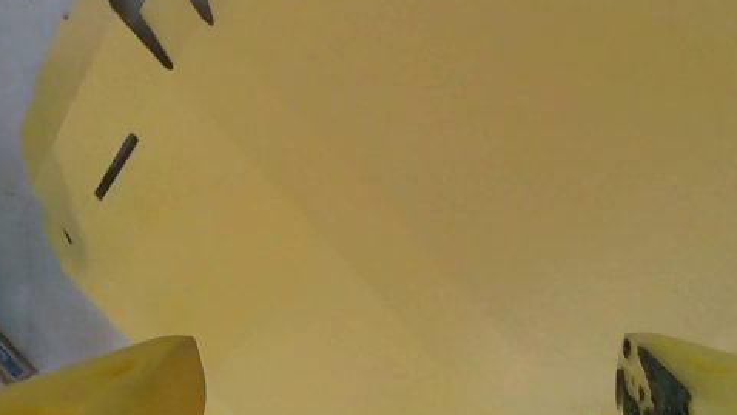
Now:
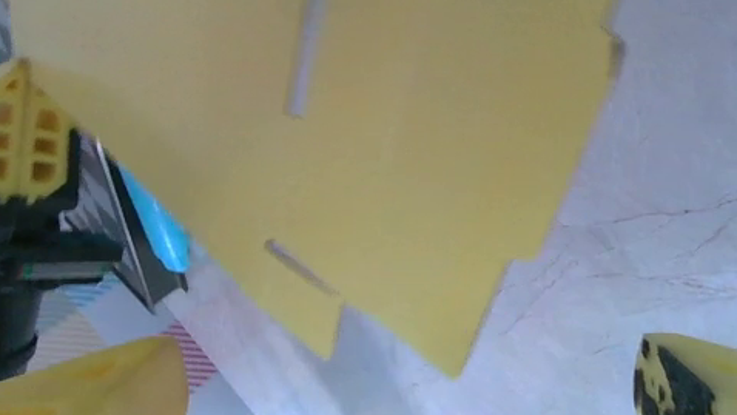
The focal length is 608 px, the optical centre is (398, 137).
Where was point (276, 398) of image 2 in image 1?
out of view
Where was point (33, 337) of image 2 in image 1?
out of view
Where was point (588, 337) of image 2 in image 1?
out of view
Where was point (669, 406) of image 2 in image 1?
on the gripper
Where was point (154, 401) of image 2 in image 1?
on the gripper
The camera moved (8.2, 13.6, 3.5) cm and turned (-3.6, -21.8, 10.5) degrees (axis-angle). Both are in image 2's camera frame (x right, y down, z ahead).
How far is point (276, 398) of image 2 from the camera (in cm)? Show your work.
In image 1: out of view, so can't triangulate
Estimated depth: about 63.1 cm
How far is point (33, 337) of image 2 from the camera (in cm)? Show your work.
In image 1: out of view, so can't triangulate
Estimated depth: about 28.8 cm
